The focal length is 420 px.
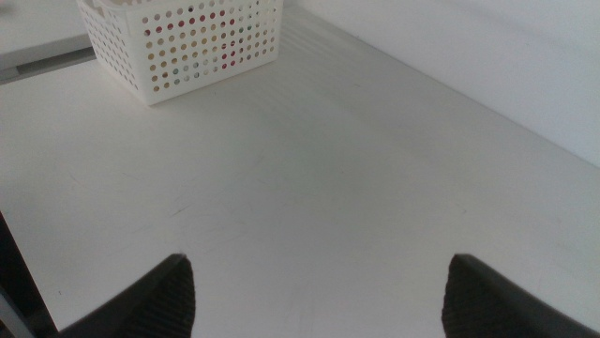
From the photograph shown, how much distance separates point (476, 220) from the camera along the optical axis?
1.559ft

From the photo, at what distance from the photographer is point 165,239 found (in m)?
0.432

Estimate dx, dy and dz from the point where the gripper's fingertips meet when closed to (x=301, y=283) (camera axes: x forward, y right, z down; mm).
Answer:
(287, -5, 78)

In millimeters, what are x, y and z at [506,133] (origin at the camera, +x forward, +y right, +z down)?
(593, 287, -48)

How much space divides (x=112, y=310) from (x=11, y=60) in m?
0.763

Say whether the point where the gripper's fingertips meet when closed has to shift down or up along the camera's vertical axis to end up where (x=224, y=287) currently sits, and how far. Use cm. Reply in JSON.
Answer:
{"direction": "down", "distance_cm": 8.0}

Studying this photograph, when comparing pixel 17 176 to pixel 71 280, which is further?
pixel 17 176

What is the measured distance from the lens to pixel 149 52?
1.760ft

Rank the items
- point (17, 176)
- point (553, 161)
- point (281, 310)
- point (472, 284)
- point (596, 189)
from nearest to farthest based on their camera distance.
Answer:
point (472, 284) → point (281, 310) → point (17, 176) → point (596, 189) → point (553, 161)

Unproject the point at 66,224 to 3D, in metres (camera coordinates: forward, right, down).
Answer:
(0.438, -0.240, 0.058)

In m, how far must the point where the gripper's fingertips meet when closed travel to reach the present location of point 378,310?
0.296

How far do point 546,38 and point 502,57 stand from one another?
61 millimetres

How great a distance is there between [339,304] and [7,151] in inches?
17.04

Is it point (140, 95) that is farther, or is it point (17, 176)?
point (140, 95)

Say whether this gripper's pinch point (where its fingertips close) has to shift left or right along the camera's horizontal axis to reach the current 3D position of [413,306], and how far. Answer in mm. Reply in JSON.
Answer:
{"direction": "right", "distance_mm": 99}

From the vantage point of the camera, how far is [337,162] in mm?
529

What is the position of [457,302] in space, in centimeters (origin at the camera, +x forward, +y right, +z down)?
(11.0, 4.1, 3.5)

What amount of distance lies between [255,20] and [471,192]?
15.28 inches

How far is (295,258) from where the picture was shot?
0.426m

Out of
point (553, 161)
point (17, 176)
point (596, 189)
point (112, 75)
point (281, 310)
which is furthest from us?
point (112, 75)

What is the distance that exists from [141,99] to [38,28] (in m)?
0.265

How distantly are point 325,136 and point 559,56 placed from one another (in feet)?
1.013

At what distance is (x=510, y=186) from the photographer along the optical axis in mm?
517

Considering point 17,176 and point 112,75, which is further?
point 112,75

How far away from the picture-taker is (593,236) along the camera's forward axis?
467 millimetres

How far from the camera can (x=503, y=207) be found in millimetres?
492

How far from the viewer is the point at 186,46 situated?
0.571 metres
